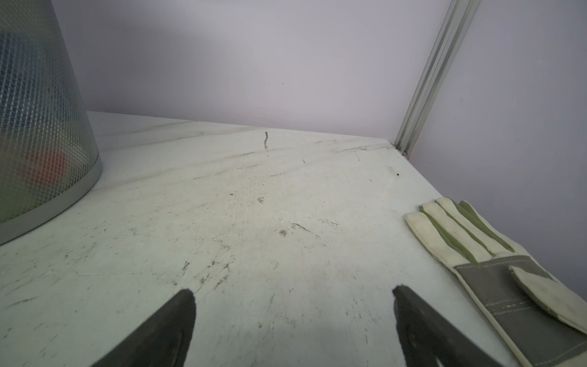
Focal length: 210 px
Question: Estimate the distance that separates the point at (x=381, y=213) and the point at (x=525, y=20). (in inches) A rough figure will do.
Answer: The actual distance between the point at (x=381, y=213) and the point at (x=525, y=20) is close to 13 inches.

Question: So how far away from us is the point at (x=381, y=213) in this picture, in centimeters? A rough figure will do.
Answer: The distance from the camera to the point at (x=381, y=213) is 28 centimeters.

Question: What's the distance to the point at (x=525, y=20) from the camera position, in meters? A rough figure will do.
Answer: Seen from the camera, the point at (x=525, y=20) lies at a depth of 0.29 meters.

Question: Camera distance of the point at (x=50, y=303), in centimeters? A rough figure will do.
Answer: From the lens, the point at (x=50, y=303) is about 15 centimeters away.

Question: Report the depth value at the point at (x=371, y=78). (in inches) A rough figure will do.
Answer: The distance from the camera to the point at (x=371, y=78) is 17 inches.

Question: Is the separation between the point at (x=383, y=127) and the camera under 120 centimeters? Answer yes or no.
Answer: Yes.

